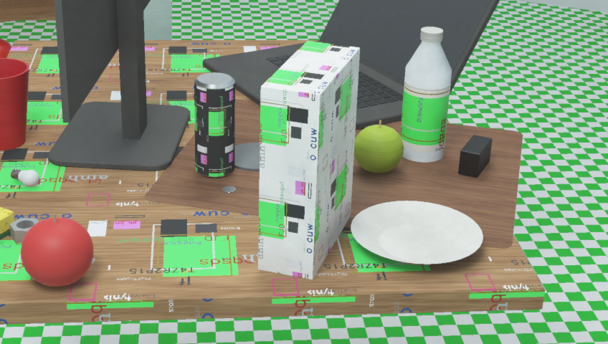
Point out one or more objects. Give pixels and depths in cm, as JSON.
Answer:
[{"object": "bulb", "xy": [26, 177], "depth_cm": 137.2}, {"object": "bottle", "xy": [426, 99], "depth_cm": 145.4}]

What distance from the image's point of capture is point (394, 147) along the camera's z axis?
56.10 inches

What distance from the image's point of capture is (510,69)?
150.08 inches

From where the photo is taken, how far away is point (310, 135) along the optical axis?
1123 mm

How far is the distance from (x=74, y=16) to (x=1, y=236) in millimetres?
274

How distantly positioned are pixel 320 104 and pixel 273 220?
0.152 meters

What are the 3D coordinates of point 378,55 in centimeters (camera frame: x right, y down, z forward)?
(12.6, -19.6, 179.6)

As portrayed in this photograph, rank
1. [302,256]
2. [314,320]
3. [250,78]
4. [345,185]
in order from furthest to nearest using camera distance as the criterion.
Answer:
[314,320] → [250,78] → [345,185] → [302,256]

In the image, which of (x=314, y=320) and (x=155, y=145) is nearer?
(x=155, y=145)

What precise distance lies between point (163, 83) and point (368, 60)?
351mm

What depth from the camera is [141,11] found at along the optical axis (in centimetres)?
147.0

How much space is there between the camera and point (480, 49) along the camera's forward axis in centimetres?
400.5

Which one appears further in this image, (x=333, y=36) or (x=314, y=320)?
(x=314, y=320)

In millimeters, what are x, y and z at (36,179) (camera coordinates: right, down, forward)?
(-346, 10, 1376)

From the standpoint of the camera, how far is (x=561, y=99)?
355.1 centimetres

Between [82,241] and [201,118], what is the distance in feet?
0.984

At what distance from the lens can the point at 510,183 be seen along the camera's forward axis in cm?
144.2

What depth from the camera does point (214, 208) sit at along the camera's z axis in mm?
1346
